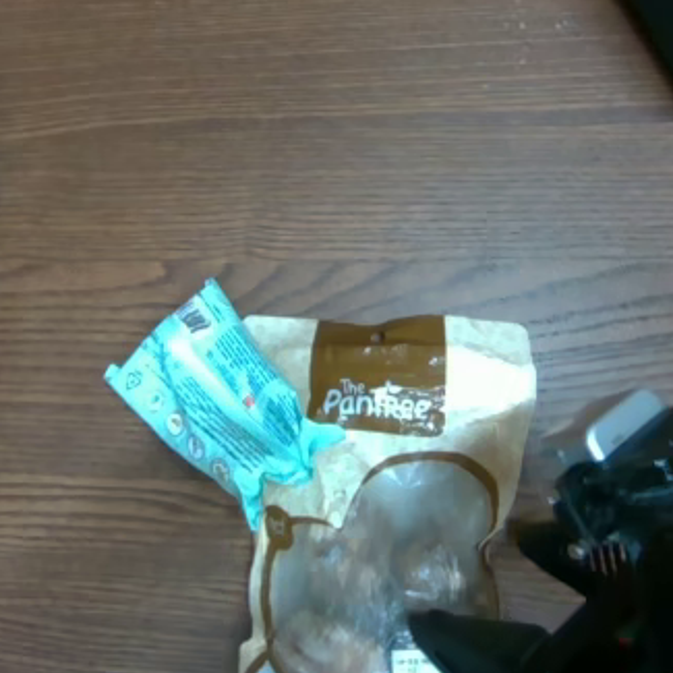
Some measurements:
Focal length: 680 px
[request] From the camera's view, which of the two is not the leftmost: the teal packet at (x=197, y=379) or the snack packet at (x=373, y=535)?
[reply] the snack packet
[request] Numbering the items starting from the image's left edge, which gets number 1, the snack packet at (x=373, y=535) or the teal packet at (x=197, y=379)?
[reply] the teal packet
